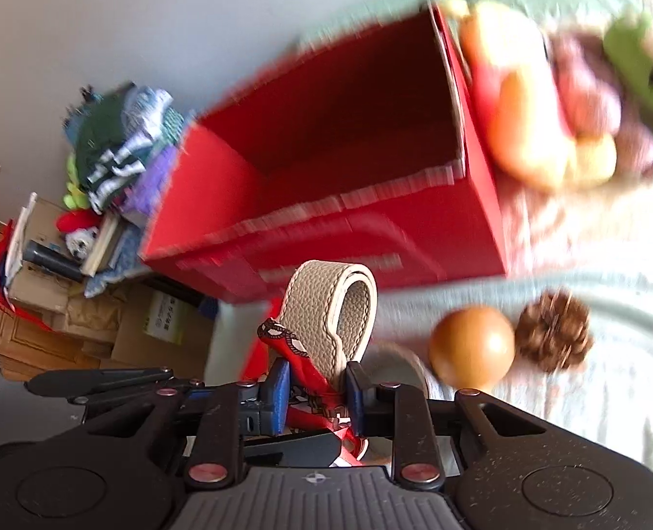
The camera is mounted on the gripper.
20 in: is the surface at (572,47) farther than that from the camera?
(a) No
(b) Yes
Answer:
(a)
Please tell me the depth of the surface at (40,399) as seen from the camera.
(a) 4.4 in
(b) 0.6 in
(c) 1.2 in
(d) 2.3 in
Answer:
(a)
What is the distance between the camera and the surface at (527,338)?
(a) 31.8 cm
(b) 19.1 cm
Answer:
(b)
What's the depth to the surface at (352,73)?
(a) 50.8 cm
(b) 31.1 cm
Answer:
(b)
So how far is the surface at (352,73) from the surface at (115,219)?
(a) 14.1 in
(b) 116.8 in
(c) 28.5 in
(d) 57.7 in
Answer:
(c)
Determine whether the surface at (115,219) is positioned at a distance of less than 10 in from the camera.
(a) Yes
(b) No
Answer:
(b)
